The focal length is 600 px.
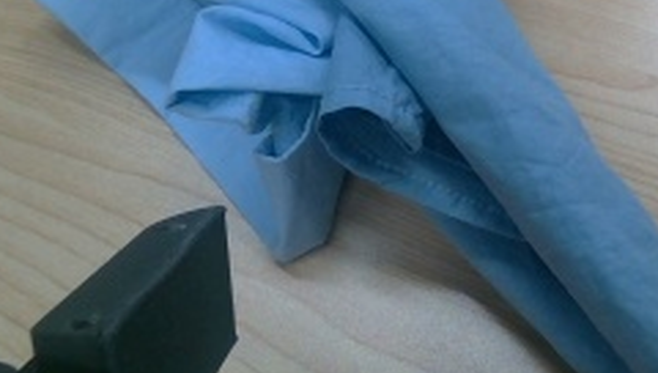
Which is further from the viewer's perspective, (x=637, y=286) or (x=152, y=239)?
(x=637, y=286)

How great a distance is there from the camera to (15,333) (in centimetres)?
16.9

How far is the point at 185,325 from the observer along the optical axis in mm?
83

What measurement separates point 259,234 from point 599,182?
9.0 cm

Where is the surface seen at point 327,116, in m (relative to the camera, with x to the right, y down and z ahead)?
(0.000, -0.015, 0.131)

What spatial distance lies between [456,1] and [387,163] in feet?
0.15

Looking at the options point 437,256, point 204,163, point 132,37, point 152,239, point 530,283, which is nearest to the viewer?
point 152,239

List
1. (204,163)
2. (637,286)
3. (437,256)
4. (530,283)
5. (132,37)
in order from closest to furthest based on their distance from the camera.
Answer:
(637,286) < (530,283) < (437,256) < (204,163) < (132,37)

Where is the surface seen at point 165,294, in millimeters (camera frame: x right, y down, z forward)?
(-20, 14, 78)

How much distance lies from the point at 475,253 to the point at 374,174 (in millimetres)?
32

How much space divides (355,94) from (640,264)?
0.228 ft

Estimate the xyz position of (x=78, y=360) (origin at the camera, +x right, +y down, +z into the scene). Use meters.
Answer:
(-0.026, 0.018, 0.066)

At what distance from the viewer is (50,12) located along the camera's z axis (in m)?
0.22

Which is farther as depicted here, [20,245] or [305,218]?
[20,245]

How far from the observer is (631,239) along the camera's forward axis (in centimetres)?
11.9

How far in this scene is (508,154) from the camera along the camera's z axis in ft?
0.40

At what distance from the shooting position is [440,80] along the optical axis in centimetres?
12.6

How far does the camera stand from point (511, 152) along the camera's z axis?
0.398 ft

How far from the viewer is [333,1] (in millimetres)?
146

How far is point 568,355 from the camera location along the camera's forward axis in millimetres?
133

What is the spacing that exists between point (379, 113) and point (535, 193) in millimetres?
36

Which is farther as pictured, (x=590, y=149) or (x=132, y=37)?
(x=132, y=37)

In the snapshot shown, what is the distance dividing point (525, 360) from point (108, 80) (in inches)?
6.35
